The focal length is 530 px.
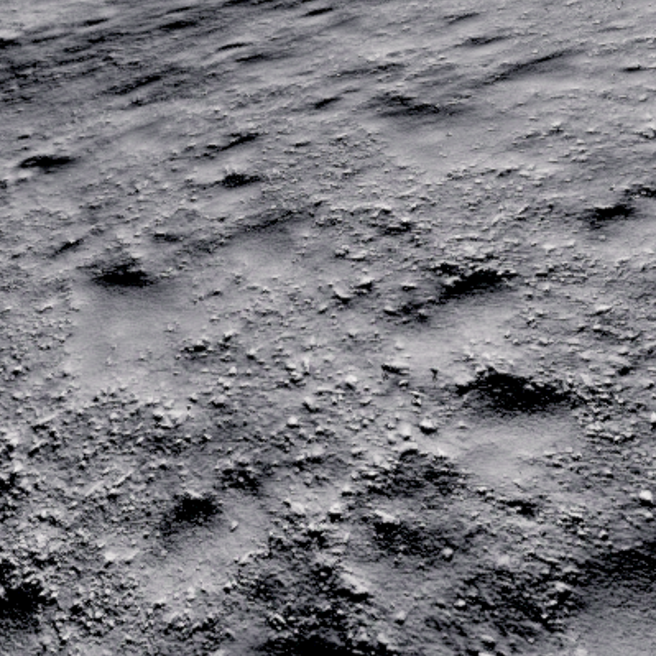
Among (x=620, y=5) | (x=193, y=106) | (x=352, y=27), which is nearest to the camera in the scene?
(x=620, y=5)

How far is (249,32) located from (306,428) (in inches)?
367

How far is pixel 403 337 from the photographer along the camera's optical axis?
170 inches

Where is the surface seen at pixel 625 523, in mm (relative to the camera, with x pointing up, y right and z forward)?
(-1013, 1558, 3265)

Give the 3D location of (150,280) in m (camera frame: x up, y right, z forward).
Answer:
(0.52, -1.92, 5.43)

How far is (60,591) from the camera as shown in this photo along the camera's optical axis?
3.51 meters

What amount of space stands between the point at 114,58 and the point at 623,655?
12.7 metres

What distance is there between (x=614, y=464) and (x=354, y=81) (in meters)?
6.11

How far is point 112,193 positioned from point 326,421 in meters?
4.89

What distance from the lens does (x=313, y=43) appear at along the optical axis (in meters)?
8.86

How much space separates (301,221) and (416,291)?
1.63 m

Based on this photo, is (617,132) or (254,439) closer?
(254,439)

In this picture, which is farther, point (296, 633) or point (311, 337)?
point (311, 337)

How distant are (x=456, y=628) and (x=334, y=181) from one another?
433cm

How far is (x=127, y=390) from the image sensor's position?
4.51 m

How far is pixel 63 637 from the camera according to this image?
10.9 feet

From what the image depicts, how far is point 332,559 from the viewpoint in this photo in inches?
133

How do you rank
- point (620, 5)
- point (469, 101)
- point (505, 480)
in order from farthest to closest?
point (620, 5) > point (469, 101) > point (505, 480)

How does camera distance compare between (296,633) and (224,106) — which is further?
(224,106)

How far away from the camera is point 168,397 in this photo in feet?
14.4

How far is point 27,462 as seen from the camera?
421 centimetres

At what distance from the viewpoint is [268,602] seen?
10.8 feet

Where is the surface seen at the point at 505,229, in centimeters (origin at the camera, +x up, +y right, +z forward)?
(91, 154, 489)
